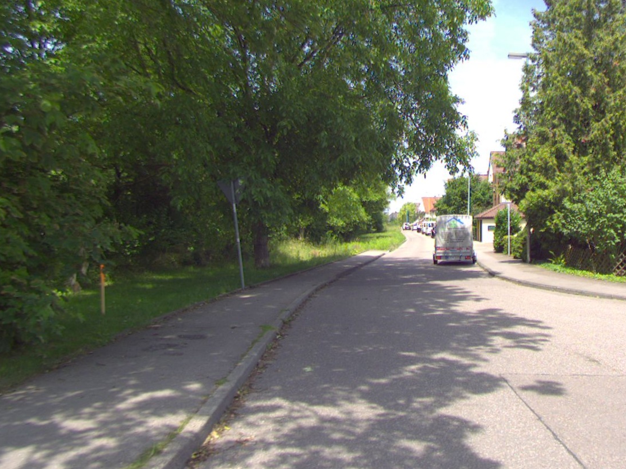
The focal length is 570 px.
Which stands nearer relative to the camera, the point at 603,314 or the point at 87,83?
the point at 87,83

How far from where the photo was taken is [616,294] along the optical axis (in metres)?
13.4

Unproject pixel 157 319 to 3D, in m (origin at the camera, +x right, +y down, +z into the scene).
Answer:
(-2.46, 1.31, 9.44)

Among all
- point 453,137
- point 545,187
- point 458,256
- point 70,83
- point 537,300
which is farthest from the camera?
point 458,256

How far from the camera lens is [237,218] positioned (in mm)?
16932

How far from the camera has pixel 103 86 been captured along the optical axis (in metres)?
5.31

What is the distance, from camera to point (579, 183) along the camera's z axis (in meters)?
18.4

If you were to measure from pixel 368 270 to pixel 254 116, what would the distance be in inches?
309

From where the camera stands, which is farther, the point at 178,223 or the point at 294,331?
the point at 178,223

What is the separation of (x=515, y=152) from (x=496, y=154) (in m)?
0.84

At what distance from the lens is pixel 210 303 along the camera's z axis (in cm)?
1152

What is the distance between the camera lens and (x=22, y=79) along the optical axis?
525 cm

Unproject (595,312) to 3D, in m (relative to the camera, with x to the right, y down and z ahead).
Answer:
(5.65, 1.50, 10.93)

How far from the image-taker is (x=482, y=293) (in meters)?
13.6

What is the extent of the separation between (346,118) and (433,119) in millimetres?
2389

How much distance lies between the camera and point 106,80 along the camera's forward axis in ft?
17.2

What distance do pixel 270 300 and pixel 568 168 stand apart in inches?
460

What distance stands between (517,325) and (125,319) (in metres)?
6.20

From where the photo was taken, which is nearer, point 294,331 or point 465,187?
point 294,331

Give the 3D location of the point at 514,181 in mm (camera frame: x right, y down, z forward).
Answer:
(7684, -1952, 21088)

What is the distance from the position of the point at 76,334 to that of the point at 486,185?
68082 millimetres

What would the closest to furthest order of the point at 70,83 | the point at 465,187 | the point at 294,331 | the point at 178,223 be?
the point at 70,83 → the point at 294,331 → the point at 178,223 → the point at 465,187

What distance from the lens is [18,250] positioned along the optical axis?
5.31 m
